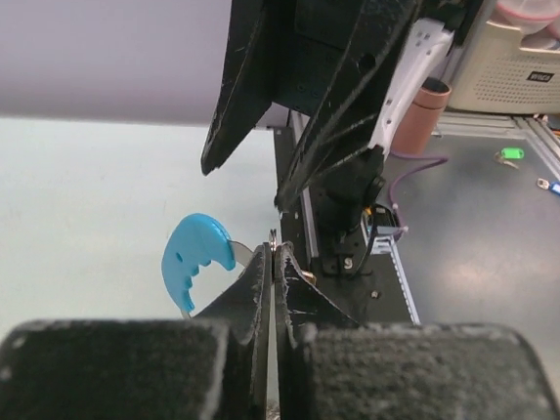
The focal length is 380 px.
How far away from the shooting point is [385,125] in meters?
0.474

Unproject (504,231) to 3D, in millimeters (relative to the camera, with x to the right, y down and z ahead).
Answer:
(367, 36, 621)

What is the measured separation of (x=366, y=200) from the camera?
48.7cm

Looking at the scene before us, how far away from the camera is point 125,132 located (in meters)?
0.701

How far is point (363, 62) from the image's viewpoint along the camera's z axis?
0.594 ft

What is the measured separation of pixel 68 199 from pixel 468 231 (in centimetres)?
62.7

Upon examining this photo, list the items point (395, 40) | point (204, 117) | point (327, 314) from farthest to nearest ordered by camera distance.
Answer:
point (204, 117)
point (395, 40)
point (327, 314)

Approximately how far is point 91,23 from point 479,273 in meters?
0.756

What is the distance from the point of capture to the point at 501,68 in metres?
0.793

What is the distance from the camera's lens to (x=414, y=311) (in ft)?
1.639

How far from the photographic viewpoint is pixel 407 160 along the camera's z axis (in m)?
0.724

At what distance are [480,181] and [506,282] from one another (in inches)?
8.99

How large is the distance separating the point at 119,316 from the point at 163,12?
51.2 cm

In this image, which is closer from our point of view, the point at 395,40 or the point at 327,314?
the point at 327,314

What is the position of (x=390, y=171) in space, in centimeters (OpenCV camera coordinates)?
(20.1, -7.1, 69.8)

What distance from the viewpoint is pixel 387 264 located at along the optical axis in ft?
1.789

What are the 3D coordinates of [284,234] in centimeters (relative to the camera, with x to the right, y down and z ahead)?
(0.7, 3.7, 57.5)

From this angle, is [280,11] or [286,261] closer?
[286,261]

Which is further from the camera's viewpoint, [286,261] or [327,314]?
[286,261]

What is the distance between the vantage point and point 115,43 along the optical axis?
686mm

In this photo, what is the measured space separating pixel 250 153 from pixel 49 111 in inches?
17.29

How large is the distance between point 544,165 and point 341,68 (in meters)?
0.771

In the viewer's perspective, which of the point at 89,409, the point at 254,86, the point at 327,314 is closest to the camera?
the point at 89,409
